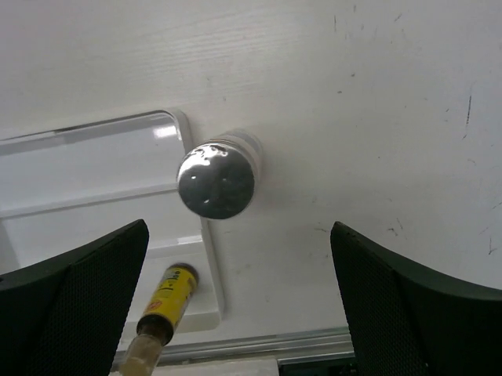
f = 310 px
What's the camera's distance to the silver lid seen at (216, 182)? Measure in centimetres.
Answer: 21.4 centimetres
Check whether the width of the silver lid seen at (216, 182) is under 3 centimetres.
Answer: nope
